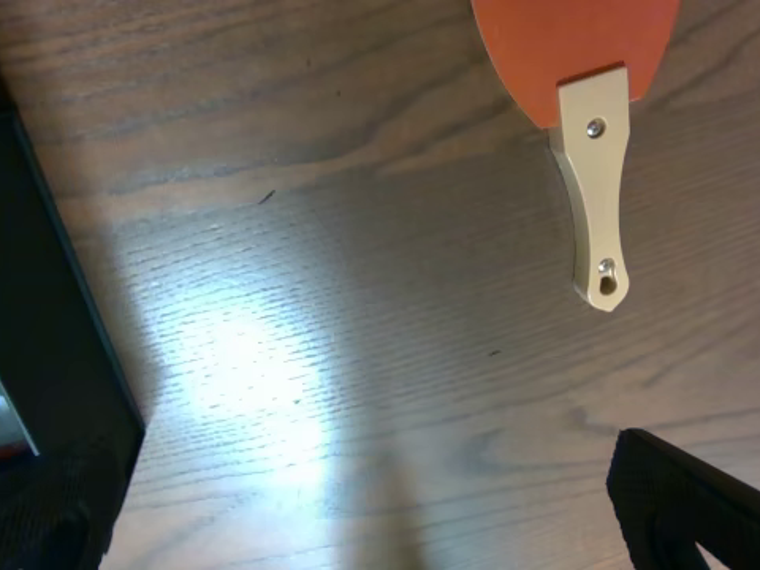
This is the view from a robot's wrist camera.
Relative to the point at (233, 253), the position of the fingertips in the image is lower.
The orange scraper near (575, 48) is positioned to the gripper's right.
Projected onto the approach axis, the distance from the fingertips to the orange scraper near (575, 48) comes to 7.2 inches.
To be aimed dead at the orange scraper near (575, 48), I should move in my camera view up.
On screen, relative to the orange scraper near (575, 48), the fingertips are lower.
